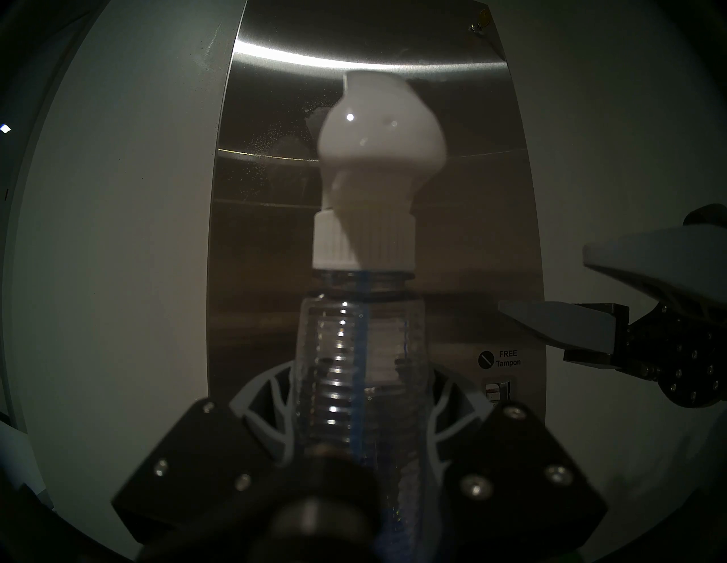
Find the depth of the surface at column 614, row 324. A rough figure will do. Say it as you would aloud. Answer: fifteen centimetres
How far is the surface at column 269, row 230 from where the picture was taken? A rough figure will do. Say it as you would aloud. Answer: twenty-two centimetres
Report the depth value at the steel dispenser near column 267, row 244. A rough figure will do. Say it as you would aloud. Write "absent" for anything that's not in the picture. Answer: twenty-two centimetres
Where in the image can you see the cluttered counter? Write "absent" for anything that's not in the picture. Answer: absent
